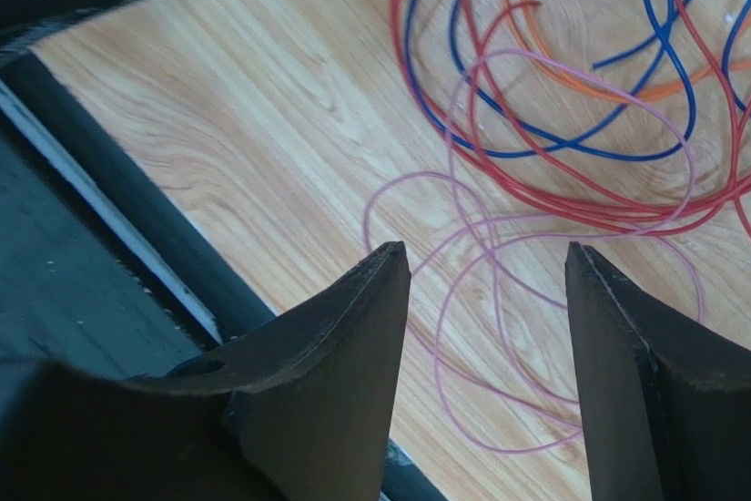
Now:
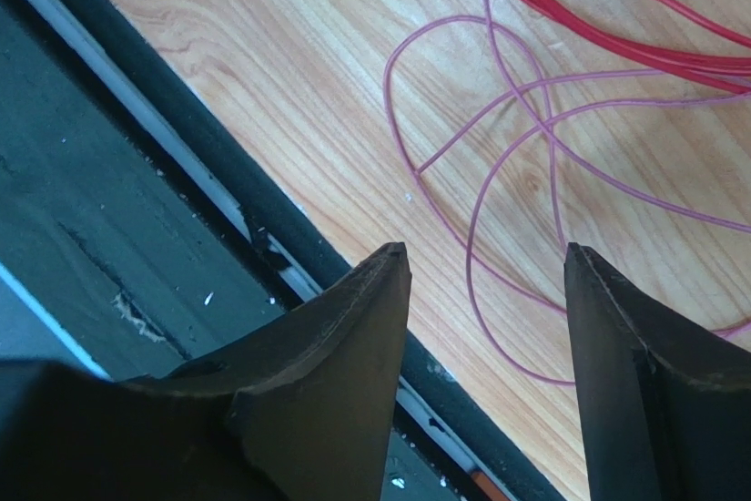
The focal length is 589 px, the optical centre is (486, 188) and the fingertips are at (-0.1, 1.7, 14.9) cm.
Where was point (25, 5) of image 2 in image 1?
[30, 147]
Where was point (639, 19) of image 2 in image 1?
[554, 180]
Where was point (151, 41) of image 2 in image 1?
[156, 180]
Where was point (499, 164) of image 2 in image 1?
[456, 282]
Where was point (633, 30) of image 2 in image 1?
[550, 187]
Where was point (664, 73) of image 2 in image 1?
[572, 217]
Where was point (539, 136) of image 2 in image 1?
[484, 260]
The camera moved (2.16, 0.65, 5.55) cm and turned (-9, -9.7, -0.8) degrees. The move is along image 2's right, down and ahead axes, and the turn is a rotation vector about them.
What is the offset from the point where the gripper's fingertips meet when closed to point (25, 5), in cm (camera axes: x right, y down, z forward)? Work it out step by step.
In image 1: (30, 147)
Lens distortion: small
Without the rotation = (30, 147) rotated by (9, 9.7, 0.8) degrees = (165, 56)
Shift in x = 165 - 25 = 140 px
Pixels from centre = 165 - 486 = -321 px
Depth = (focal length · move right - pixels from centre · move ahead) / shift = (589 · 2.16 - (-321) · 5.55) / 140 = (1272.24 - (-1781.55)) / 140 = 3053.79 / 140 = 21.8 cm
Right of the camera ≈ -17.3 cm
Down from the camera ≈ -6.9 cm
Offset = (right, down, depth) - fingertips = (-17.3, -6.9, 21.8) - (-0.1, 1.7, 14.9) = (-17.2, -8.6, 6.9) cm
Would closing now pinch that exact spot? no
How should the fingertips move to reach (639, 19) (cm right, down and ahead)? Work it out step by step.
In image 1: (554, 180)
Lens distortion: small
Without the rotation = (554, 180) rotated by (9, 9.7, 0.8) degrees = (661, 86)
Shift in y = 86 - 19 = 67 px
Pixels from centre = 86 - 188 = -102 px
Depth = (focal length · move down - pixels from centre · move ahead) / shift = (589 · 0.65 - (-102) · 5.55) / 67 = (382.85 - (-566.1)) / 67 = 948.95 / 67 = 14.2 cm
Right of the camera = (x - centre x) · depth / focal length = (639 - 486) · 14.2 / 589 = 3.7 cm
Down from the camera = (y - centre y) · depth / focal length = (19 - 188) · 14.2 / 589 = -4.1 cm
Offset = (right, down, depth) - fingertips = (3.7, -4.1, 14.2) - (-0.1, 1.7, 14.9) = (3.8, -5.8, -0.7) cm
Would closing now pinch that exact spot? no
